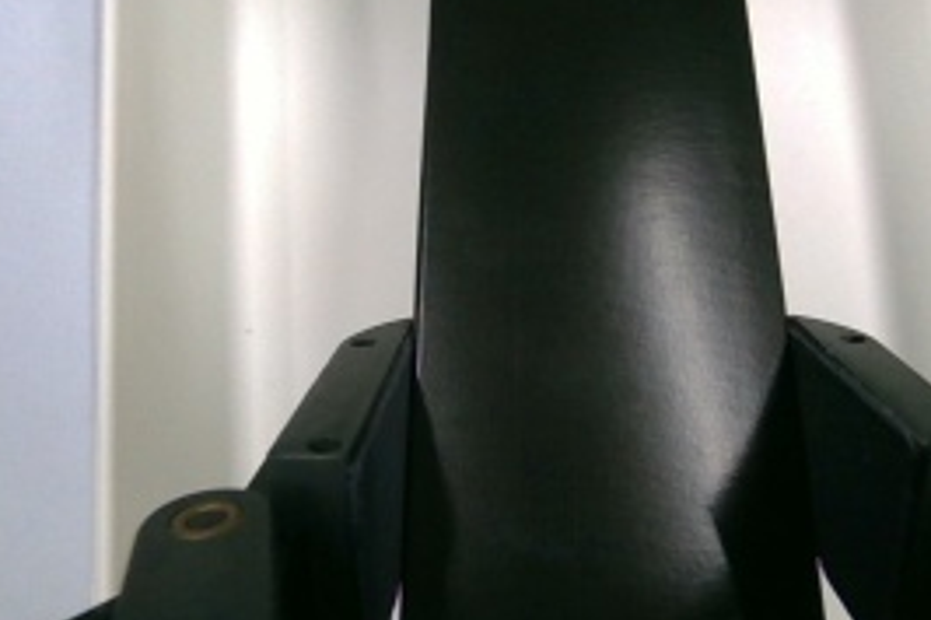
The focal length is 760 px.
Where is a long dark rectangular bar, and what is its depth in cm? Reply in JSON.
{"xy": [614, 618], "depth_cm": 8.4}
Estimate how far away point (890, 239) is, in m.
0.19
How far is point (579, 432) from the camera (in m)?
0.09
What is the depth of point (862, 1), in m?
0.20
